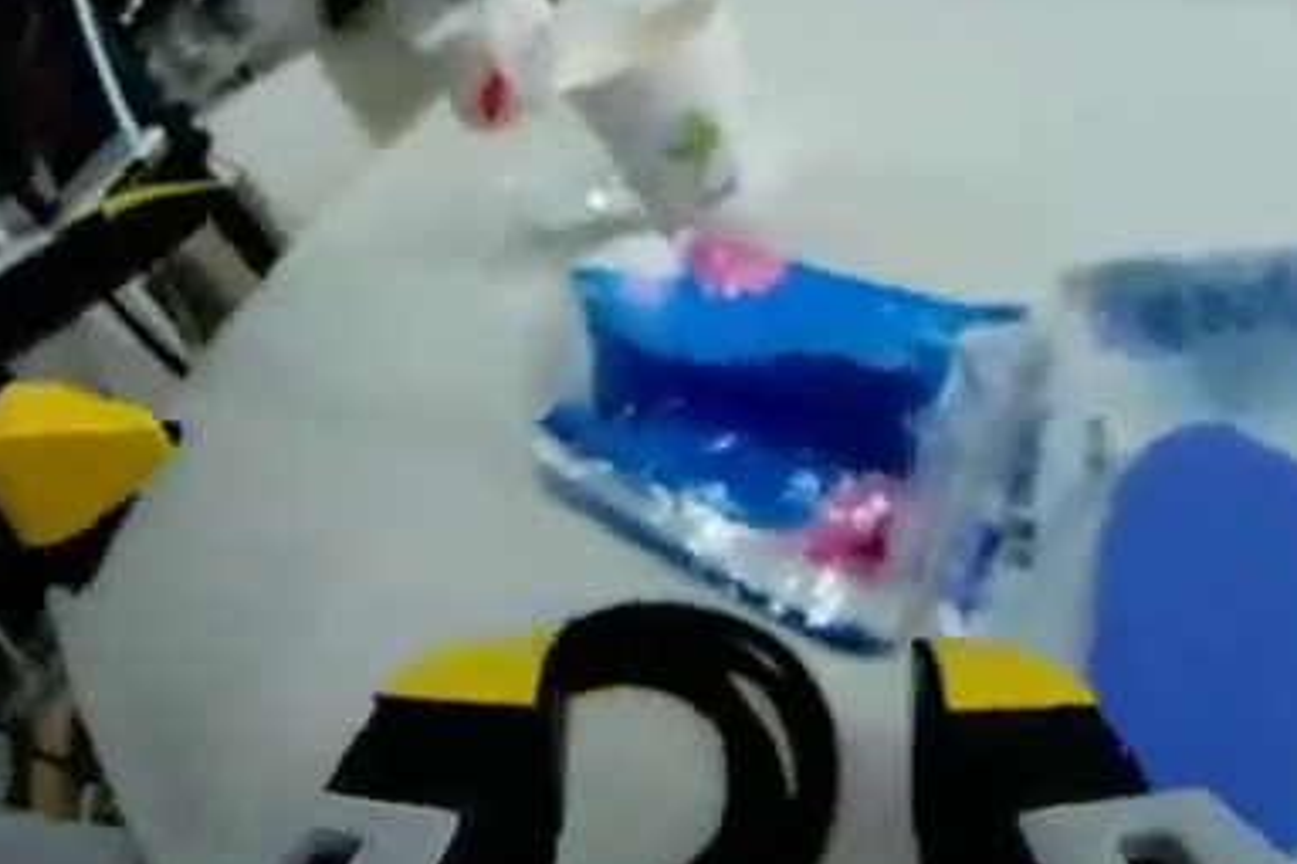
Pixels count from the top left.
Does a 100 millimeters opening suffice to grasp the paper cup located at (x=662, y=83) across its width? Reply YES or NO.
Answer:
YES
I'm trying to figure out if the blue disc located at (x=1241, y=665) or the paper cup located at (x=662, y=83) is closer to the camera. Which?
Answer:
The blue disc is nearer.
